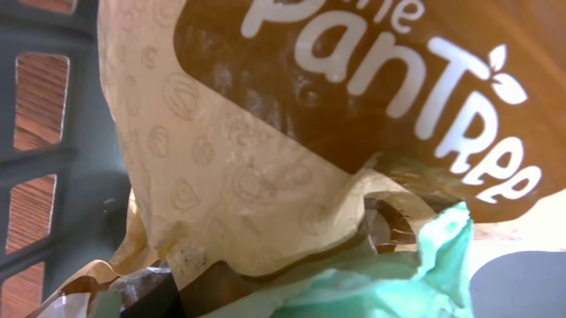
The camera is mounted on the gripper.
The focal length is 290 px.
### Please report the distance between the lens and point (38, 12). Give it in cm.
6.4

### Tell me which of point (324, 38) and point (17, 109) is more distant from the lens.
point (17, 109)

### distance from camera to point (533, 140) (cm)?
5.4

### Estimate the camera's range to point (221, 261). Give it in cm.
5.9

